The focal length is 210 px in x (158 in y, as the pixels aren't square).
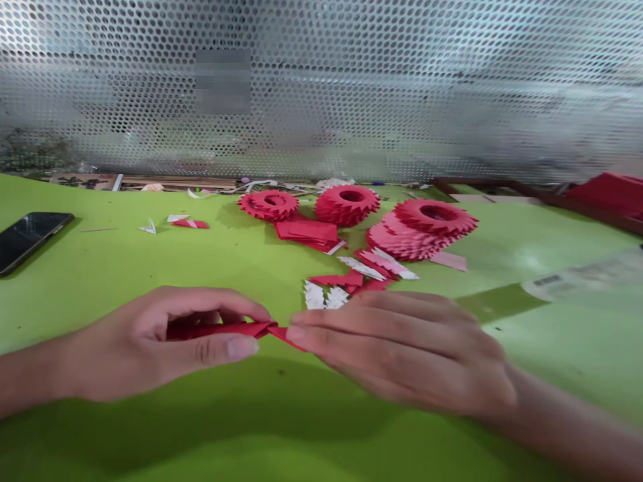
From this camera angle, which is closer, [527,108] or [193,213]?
[193,213]

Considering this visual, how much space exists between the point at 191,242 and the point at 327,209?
247 millimetres

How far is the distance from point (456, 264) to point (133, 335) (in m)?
0.444

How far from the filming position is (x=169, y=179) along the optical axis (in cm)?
41.6

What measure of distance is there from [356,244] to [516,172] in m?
0.967

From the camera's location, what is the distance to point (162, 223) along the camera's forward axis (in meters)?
0.303

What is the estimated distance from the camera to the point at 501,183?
772 millimetres

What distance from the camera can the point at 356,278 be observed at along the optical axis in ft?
1.079

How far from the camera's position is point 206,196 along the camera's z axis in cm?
38.8

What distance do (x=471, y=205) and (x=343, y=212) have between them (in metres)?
0.336

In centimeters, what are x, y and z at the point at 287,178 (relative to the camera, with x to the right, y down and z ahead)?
(-8.9, -22.1, 56.2)

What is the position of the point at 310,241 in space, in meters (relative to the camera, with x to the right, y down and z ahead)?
(-0.020, 0.001, 0.360)

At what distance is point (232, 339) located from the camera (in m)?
0.114

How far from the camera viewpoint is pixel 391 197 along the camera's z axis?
60.8cm

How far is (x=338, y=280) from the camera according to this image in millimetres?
316

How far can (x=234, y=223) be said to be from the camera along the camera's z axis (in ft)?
1.172

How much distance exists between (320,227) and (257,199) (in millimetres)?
131

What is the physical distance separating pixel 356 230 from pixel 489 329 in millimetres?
227

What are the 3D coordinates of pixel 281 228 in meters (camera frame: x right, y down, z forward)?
(-0.067, -0.030, 0.361)
